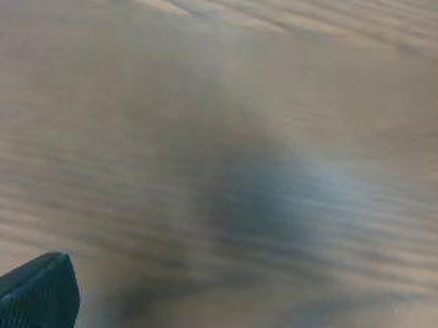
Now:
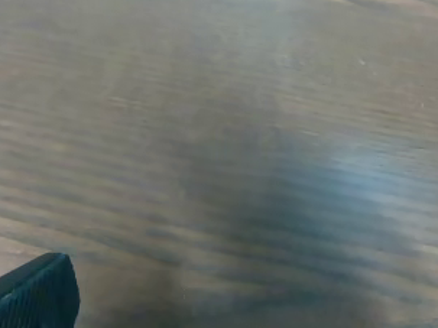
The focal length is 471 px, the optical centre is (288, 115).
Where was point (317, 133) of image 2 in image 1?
[256, 148]
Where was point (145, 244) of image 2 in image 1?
[115, 242]
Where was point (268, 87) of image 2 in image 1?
[216, 109]
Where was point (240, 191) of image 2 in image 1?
[192, 197]
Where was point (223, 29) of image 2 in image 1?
[179, 58]
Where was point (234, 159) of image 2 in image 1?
[188, 171]
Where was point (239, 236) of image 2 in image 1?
[191, 233]
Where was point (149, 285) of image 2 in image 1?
[119, 273]
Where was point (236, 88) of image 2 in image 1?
[189, 110]
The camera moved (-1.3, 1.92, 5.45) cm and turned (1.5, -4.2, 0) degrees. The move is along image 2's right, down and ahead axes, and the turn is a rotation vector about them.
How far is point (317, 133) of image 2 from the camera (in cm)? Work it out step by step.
Match in image 1: (256, 148)
Lens distortion: small
Corrected for the turn = (256, 148) rotated by (-1.5, 4.2, 0) degrees = (291, 160)
Disparity in y = 160 - 133 = 27 px
Pixels from centre = 160 - 115 = 45 px
Depth = (focal length * move down - pixels from centre * move ahead) / disparity = (471 * 1.92 - 45 * 5.45) / 27 = (904.32 - 245.25) / 27 = 659.07 / 27 = 24.4 cm
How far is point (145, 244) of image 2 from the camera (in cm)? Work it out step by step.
Match in image 1: (115, 242)
Lens distortion: small
Corrected for the turn = (115, 242) rotated by (-1.5, 4.2, 0) degrees = (152, 252)
Disparity in y = 252 - 244 = 8 px, too small to triangulate
Depth by eye: about 19.7 cm
